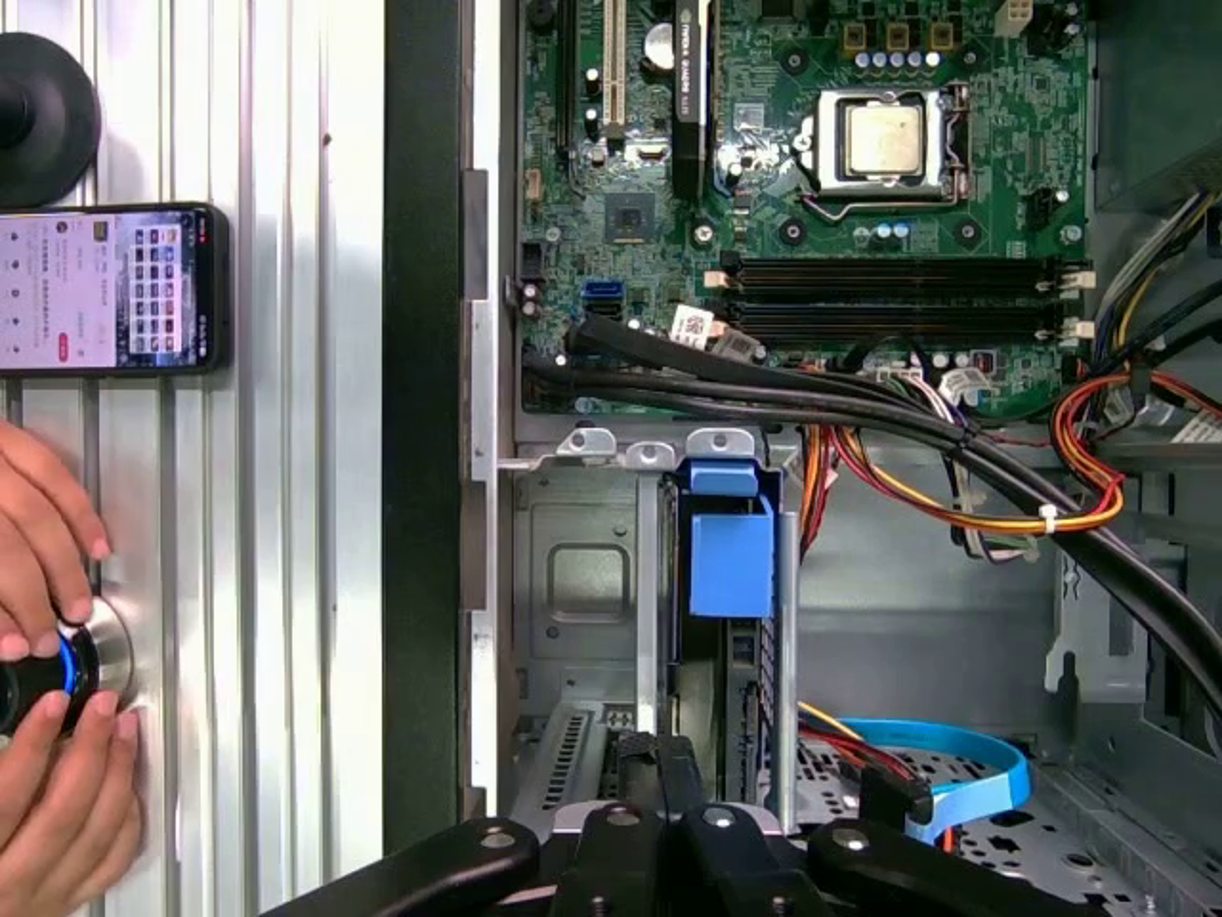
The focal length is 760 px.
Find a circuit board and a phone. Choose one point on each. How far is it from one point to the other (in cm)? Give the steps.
Circuit board: at (774, 62), depth: about 33.0 cm
Phone: at (111, 291), depth: about 35.4 cm
Gap in the image plane: about 32.3 cm
Depth gap = 35.4 - 33.0 = 2.4 cm
Straight-line distance = sqrt(gap in the image plane^2 + depth gap^2) = sqrt(32.3^2 + 2.4^2) = 32.4 cm
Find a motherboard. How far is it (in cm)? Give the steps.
Location: (774, 182)
Opposite edges: (522, 208), (1085, 208)
Apparent size = 1085 - 522 = 563 px
Actual size: about 24.5 cm
Depth = focal length * actual size / apparent size = 760 * 24.5 / 563 = 33.1 cm
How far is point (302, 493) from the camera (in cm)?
36.4
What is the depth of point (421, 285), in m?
0.18
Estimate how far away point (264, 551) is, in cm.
36.5
